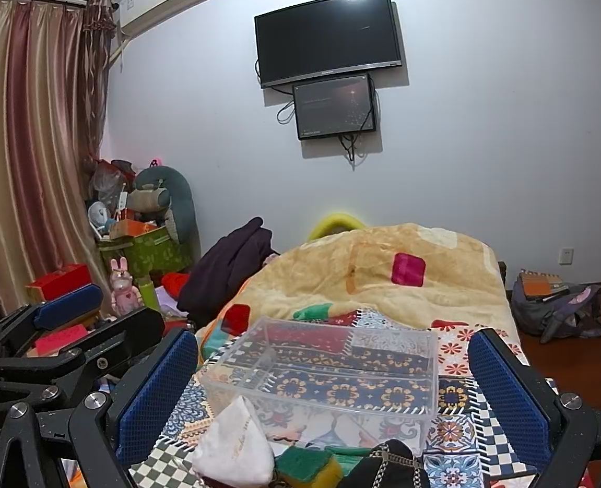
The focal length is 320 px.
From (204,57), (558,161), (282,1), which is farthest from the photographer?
(204,57)

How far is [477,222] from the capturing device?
4.750ft

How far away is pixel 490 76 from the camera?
1.209 metres

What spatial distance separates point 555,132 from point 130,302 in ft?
6.848

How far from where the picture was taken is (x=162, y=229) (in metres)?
1.760

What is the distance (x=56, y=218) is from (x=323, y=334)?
183.9 centimetres

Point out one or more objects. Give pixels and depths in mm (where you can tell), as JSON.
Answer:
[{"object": "white drawstring pouch", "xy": [236, 445], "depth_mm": 248}, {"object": "clear plastic box", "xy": [336, 375]}, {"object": "folded yellow blanket", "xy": [372, 268], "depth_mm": 814}, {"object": "backpack", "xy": [557, 309], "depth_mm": 1033}]

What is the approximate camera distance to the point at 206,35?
1.602 meters

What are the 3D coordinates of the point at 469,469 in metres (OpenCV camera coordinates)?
(0.167, 0.235, 0.238)

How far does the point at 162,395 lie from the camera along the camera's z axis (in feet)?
0.277

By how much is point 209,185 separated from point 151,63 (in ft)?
3.224

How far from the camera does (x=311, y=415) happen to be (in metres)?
0.294

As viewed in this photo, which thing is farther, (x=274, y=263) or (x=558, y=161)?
(x=558, y=161)

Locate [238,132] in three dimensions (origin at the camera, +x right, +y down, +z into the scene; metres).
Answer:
(-0.353, -0.619, 1.716)

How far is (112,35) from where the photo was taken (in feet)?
5.851

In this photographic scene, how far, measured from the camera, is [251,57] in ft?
5.133

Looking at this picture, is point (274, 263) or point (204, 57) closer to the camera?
point (274, 263)

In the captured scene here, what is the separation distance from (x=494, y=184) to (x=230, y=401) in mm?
1534
